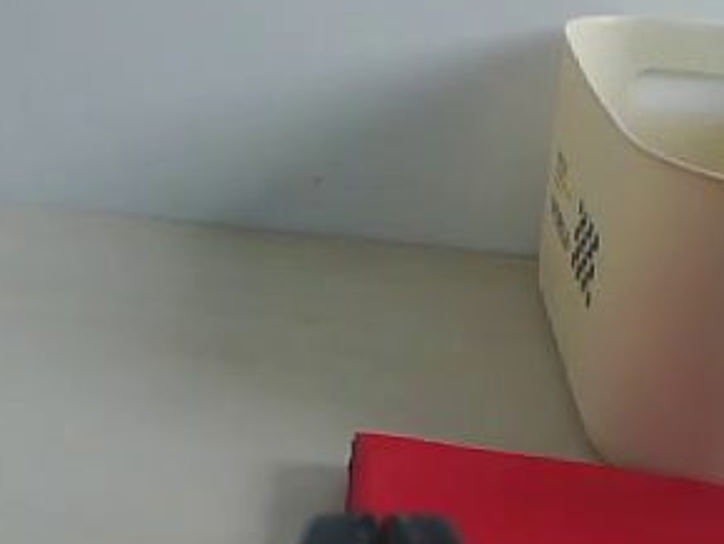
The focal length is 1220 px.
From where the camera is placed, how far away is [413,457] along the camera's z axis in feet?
1.569

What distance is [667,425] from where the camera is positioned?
486 millimetres

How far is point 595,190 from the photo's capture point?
1.731 feet

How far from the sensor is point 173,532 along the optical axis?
447 millimetres

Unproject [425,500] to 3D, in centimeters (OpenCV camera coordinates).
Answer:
(2.2, 7.8, 41.7)

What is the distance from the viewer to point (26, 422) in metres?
0.501

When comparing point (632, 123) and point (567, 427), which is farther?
point (632, 123)

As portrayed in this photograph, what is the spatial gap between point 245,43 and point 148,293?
0.472 ft

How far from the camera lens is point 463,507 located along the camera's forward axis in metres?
0.415

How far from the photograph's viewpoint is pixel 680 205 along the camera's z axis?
448mm

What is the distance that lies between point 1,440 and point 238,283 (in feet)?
0.581

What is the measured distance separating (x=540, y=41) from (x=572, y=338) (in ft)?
0.581

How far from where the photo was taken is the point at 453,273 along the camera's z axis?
0.676 metres

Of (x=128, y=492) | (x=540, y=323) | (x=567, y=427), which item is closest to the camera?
(x=128, y=492)

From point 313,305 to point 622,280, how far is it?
182 mm

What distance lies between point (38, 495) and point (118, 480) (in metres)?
0.030

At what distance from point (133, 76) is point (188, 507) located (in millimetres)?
284

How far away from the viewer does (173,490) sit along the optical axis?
46.9cm

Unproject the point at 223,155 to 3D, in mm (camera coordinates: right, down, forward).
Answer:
(-76, -64, 679)

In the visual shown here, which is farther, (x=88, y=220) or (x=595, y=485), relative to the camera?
(x=88, y=220)

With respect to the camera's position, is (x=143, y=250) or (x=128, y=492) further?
(x=143, y=250)

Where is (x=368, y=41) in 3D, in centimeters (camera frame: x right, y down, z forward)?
(0.3, -12.2, 65.0)

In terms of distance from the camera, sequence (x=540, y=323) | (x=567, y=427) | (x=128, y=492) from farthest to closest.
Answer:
1. (x=540, y=323)
2. (x=567, y=427)
3. (x=128, y=492)
